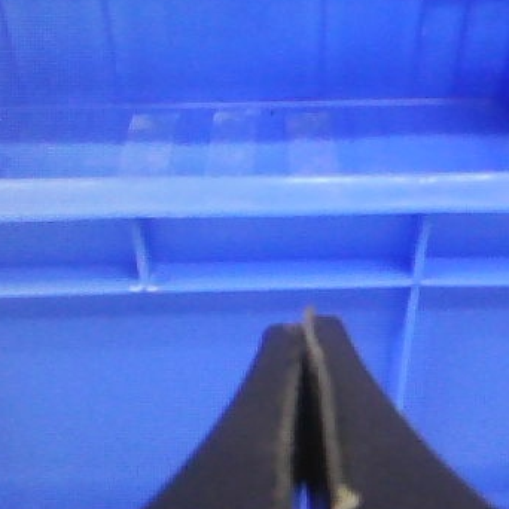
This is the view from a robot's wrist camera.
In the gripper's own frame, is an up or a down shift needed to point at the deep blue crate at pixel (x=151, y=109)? down
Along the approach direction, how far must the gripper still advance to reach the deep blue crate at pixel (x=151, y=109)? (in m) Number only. 0.365
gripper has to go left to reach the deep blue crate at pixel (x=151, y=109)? yes
